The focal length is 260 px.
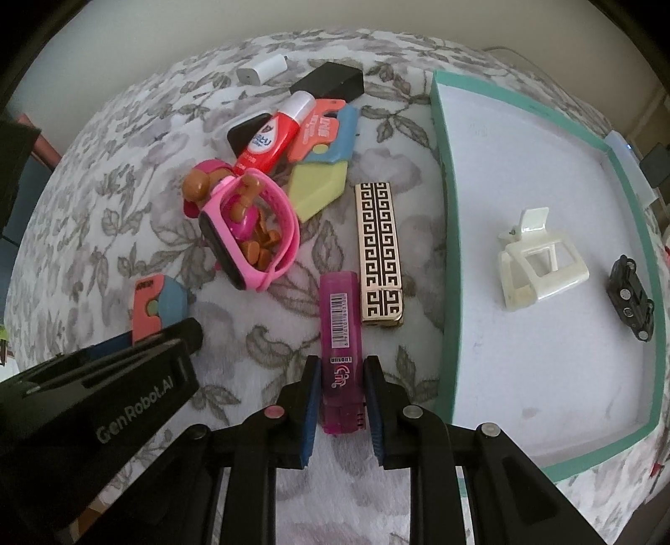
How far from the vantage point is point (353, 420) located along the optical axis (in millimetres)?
111

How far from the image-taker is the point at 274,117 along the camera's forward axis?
135 mm

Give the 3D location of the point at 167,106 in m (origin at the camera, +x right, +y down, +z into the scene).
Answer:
(-0.236, -0.259, 0.222)

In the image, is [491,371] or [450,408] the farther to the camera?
[491,371]

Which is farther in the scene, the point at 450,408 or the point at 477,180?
the point at 477,180

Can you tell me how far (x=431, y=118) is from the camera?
0.17m

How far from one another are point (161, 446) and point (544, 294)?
23.7cm

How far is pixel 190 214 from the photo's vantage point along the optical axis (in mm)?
140

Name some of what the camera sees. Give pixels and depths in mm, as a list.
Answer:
- slick magenta lighter [340,356]: 117 mm

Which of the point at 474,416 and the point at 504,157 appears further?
the point at 504,157

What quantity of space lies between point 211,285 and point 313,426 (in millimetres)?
105

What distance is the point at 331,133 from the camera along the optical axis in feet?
0.47

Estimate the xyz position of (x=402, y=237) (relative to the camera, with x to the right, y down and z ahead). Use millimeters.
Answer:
(36, -33, 141)

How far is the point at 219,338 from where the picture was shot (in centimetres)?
13.5

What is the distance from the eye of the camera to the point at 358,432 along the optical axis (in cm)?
11.6

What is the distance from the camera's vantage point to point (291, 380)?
12.6 centimetres

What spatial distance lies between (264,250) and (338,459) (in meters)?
0.12
